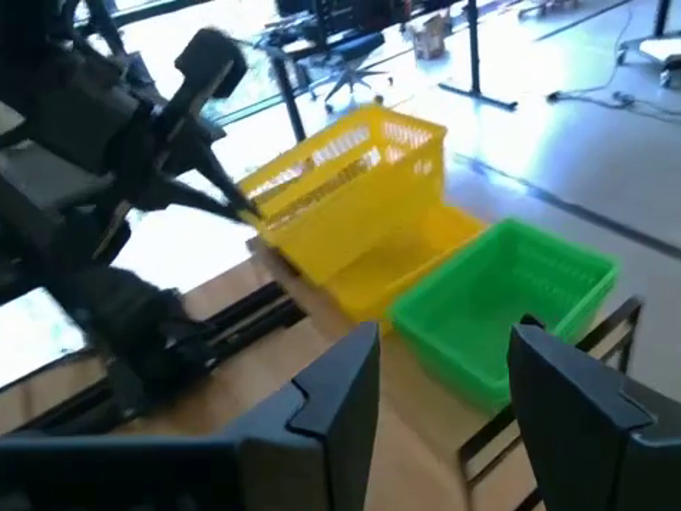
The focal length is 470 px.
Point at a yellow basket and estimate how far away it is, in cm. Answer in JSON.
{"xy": [363, 188], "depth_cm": 45.2}
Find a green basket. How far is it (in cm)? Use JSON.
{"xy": [519, 273], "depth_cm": 43.1}
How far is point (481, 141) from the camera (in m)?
2.876
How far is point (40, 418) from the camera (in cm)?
58.3
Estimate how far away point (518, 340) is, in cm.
9.7
